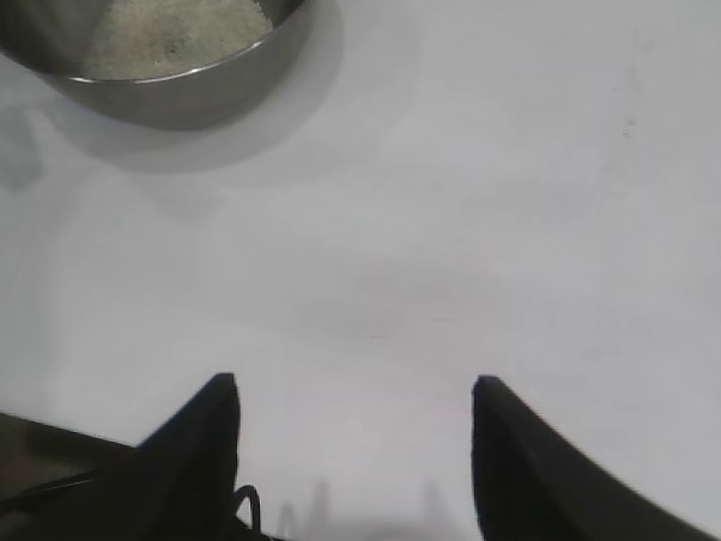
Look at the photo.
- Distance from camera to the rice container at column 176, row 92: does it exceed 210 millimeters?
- Yes
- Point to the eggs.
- No eggs in view, so I can't say.
